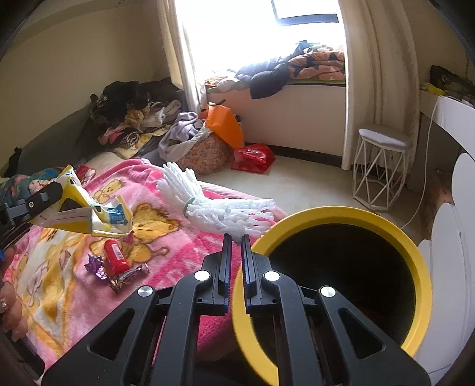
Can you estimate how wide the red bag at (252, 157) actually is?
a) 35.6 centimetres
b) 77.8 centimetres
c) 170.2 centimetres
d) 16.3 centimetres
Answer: a
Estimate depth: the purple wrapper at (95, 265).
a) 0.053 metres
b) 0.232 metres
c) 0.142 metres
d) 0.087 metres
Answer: b
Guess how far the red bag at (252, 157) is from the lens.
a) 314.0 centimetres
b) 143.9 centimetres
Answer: b
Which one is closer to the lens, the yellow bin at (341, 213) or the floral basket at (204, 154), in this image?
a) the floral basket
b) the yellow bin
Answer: b
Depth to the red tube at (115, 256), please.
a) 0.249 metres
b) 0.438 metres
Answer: a
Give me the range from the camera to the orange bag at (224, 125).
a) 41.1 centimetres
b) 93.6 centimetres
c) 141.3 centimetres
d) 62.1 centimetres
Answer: c
